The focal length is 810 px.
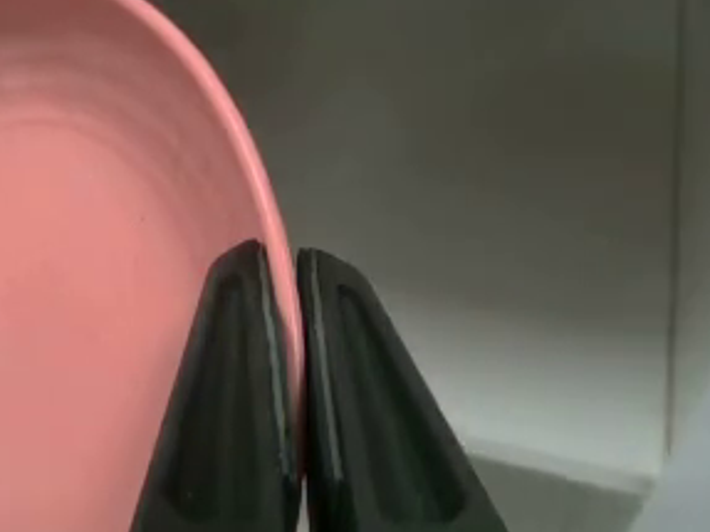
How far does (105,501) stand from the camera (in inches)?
5.80

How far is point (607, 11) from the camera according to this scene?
64.6 cm

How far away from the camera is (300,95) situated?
0.593m

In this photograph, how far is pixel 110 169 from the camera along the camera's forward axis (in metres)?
0.159

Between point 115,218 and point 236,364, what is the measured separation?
0.071 meters

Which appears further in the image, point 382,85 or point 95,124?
point 382,85

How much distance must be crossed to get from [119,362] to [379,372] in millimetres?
69

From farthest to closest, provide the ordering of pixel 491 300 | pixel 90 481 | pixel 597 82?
pixel 597 82 > pixel 491 300 > pixel 90 481

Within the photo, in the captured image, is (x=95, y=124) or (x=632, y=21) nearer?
(x=95, y=124)

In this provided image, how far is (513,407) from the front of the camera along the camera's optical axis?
0.396 metres

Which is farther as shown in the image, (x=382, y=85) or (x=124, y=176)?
(x=382, y=85)

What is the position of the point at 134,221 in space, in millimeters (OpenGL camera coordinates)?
(-43, 9, -155)

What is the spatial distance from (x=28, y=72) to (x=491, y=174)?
0.389 metres

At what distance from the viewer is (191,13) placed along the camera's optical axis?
0.666m

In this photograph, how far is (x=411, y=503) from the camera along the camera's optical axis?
85 millimetres

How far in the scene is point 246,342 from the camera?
102 mm

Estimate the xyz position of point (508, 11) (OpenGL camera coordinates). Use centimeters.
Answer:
(11.2, 19.3, -64.8)

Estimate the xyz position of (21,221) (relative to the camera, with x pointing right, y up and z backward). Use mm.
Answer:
(-73, 10, -168)

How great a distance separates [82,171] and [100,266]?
0.068 ft

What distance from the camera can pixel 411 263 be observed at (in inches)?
18.37

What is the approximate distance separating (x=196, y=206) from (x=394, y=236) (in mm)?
343

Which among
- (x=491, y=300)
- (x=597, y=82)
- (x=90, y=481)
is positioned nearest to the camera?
(x=90, y=481)

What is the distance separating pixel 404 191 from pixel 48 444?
0.377 meters
